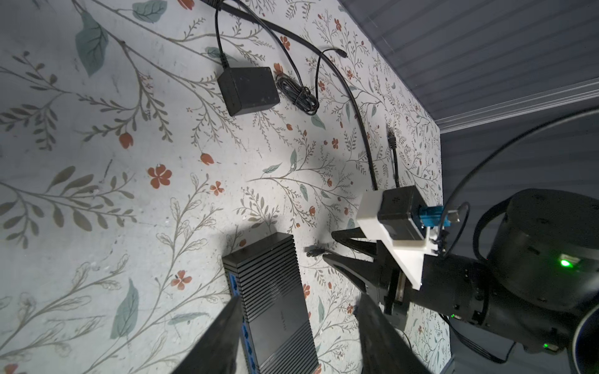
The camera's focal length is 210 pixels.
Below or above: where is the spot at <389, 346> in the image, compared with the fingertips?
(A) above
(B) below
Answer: (B)
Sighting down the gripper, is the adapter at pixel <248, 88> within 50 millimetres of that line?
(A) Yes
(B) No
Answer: (B)
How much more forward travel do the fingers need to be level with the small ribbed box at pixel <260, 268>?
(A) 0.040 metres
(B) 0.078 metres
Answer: (B)
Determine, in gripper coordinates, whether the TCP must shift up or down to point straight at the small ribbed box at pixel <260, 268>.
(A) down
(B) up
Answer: (A)
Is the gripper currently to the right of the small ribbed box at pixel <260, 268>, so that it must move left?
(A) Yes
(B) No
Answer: (A)
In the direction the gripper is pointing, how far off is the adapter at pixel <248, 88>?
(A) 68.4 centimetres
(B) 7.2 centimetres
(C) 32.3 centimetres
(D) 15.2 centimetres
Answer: (D)
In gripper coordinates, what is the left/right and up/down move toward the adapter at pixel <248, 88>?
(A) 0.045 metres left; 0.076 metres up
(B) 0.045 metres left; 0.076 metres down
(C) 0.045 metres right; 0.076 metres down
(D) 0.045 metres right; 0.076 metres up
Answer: (A)
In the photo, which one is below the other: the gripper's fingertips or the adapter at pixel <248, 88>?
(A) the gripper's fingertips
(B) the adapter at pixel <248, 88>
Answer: (A)
